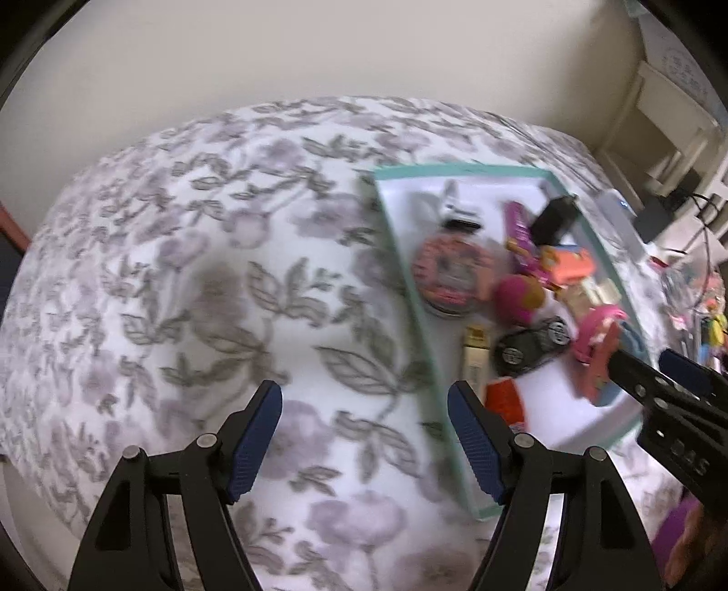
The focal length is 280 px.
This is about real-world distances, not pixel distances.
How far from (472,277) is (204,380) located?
0.720ft

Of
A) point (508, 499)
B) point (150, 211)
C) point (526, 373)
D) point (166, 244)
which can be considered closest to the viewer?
point (508, 499)

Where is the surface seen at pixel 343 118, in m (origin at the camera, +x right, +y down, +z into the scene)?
(-0.027, -0.278, 0.330)

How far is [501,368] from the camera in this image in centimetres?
18.2

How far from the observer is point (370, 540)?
145 mm

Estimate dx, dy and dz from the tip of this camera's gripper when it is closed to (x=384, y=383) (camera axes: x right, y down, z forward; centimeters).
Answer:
(1.6, 1.5, 6.2)

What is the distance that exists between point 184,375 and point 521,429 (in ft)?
0.838

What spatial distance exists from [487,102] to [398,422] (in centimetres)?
53.5

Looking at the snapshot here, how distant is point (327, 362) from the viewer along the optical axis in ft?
0.651

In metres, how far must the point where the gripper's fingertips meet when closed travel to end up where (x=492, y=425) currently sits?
0.067

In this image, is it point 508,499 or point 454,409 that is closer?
point 508,499

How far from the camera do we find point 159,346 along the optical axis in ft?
0.654

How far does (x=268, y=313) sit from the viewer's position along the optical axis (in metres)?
0.213

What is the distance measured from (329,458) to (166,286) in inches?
8.48

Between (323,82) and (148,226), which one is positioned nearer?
(148,226)

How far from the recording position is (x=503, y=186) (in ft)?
0.898

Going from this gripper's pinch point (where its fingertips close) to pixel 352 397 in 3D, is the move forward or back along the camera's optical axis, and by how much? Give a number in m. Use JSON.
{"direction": "forward", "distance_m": 0.058}

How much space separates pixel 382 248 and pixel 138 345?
0.808ft

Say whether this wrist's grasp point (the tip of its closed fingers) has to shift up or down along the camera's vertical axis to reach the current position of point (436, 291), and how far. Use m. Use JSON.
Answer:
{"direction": "up", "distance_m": 0.050}

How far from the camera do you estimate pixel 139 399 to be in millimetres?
178

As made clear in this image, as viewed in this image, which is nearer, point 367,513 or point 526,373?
point 367,513

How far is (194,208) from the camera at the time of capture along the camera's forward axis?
0.866 feet

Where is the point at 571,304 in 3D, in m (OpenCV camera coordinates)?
(0.193, -0.007, 0.207)

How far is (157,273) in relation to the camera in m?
0.229

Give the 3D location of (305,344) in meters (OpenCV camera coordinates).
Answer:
(-0.042, 0.024, 0.203)

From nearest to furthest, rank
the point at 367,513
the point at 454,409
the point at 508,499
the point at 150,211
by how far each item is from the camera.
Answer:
the point at 508,499 < the point at 454,409 < the point at 367,513 < the point at 150,211

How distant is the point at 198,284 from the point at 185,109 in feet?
1.438
